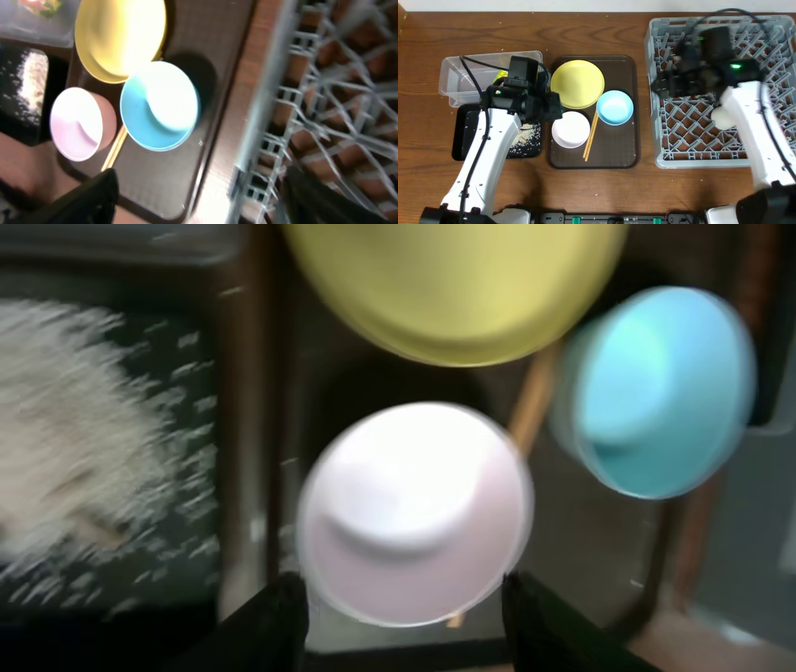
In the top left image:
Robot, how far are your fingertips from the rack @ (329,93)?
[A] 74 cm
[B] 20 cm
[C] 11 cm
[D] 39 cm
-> B
